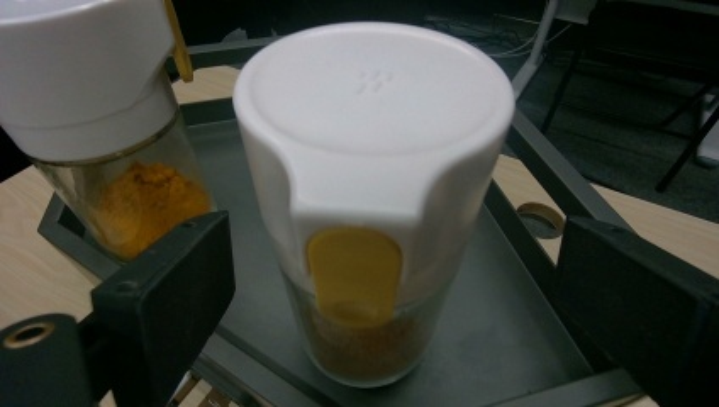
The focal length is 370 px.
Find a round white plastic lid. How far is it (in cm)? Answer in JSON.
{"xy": [411, 95], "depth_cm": 7.8}
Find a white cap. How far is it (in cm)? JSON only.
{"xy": [89, 102], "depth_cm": 12.1}
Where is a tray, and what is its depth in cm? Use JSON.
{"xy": [507, 358], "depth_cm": 16.4}
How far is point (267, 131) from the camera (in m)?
0.069
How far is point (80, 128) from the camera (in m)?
0.125
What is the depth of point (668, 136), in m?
1.726
